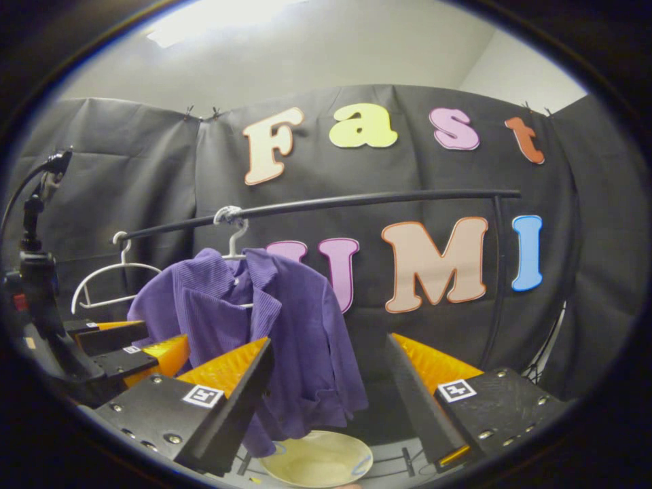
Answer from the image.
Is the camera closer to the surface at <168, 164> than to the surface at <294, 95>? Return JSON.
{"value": true}

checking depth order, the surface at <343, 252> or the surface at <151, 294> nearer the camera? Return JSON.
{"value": "surface at <151, 294>"}

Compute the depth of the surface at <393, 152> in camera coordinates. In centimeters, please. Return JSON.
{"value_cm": 65.7}

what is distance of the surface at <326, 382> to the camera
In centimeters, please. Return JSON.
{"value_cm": 42.3}

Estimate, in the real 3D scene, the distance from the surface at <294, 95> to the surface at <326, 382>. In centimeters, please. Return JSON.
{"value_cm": 120.5}

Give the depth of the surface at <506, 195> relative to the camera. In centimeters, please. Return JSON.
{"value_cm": 28.5}

